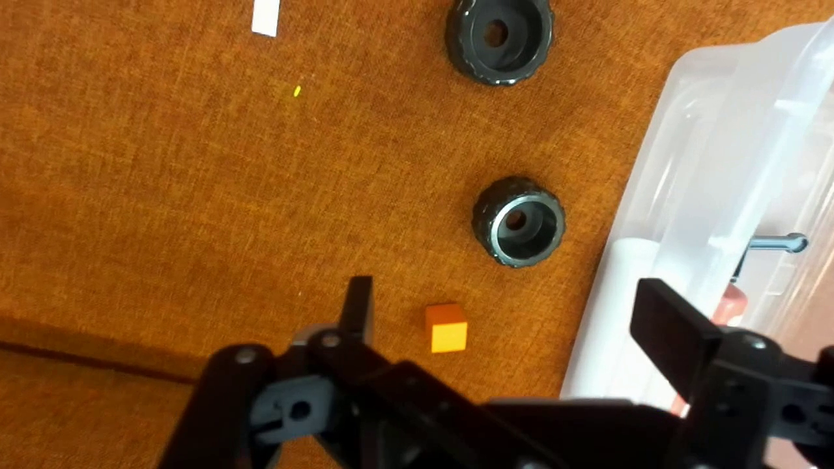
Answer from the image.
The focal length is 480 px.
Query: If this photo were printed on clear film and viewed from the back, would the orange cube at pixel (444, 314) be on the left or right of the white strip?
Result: Left
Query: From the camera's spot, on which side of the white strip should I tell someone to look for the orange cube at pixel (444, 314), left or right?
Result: Right
